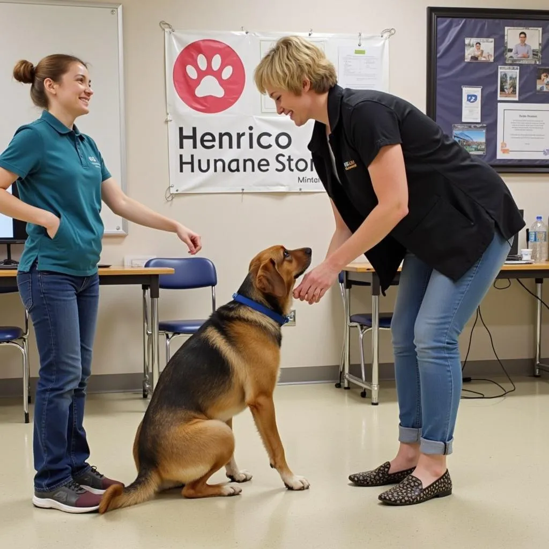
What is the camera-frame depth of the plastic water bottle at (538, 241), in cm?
494.9
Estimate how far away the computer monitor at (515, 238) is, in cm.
489.8
